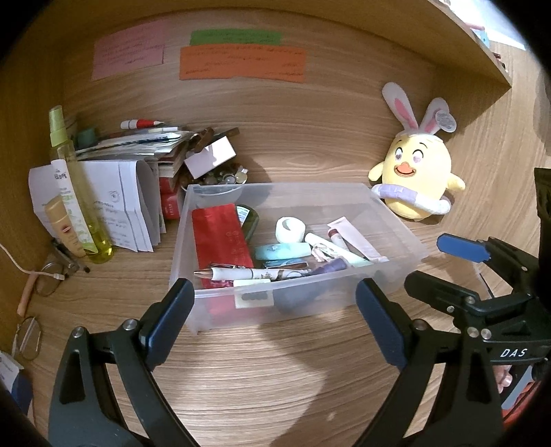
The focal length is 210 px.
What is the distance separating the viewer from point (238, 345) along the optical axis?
176mm

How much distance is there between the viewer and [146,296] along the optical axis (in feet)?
0.66

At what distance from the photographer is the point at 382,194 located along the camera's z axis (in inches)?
14.18

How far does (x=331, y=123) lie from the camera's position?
36.2cm

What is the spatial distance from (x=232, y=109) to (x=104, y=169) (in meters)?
0.23

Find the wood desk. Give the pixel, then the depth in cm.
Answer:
(276,371), 15.7 cm

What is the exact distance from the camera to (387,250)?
260 mm

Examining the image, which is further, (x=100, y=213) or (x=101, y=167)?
(x=100, y=213)

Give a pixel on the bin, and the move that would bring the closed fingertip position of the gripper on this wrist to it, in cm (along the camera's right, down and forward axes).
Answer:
(296, 213), offset (3.2, -4.8, 18.5)

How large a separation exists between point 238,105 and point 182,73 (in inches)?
4.55

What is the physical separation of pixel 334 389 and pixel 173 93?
0.45m

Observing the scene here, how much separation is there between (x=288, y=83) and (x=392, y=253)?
31.3 cm

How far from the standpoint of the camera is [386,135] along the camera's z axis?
392mm

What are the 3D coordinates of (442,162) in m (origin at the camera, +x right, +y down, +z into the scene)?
(0.305, -0.109, 0.284)

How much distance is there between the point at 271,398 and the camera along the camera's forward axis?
13.5cm

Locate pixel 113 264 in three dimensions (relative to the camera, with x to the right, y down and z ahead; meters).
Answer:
(-0.225, 0.058, 0.227)

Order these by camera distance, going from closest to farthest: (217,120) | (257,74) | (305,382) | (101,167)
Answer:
(305,382) < (101,167) < (257,74) < (217,120)

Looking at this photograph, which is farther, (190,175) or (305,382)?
(190,175)

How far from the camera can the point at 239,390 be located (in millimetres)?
139
